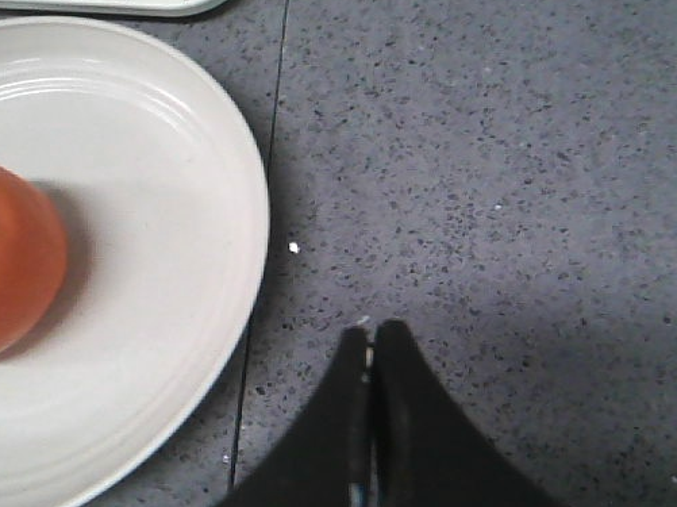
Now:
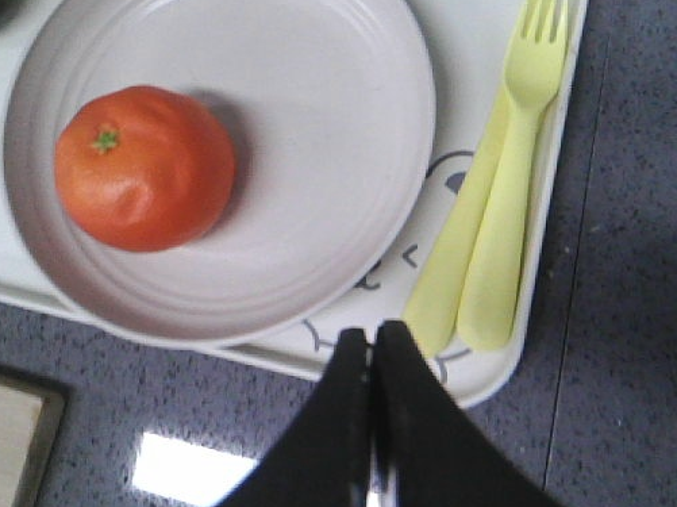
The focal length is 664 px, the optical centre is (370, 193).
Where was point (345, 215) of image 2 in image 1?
out of view
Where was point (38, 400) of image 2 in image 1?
out of view
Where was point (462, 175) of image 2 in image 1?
out of view
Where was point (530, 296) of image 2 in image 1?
out of view
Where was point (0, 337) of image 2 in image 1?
out of view
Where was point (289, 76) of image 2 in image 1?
out of view
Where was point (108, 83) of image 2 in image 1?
out of view
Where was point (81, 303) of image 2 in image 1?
out of view
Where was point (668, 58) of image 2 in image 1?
out of view
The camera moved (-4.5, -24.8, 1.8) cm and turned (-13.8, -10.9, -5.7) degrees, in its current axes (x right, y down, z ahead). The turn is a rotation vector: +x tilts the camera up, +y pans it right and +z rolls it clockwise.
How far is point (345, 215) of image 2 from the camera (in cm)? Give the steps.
Match in image 1: out of view, so can't triangulate
Depth by eye ≈ 30.2 cm
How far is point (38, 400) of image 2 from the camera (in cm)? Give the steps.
Match in image 1: out of view, so can't triangulate
Depth by eye ≈ 29.0 cm
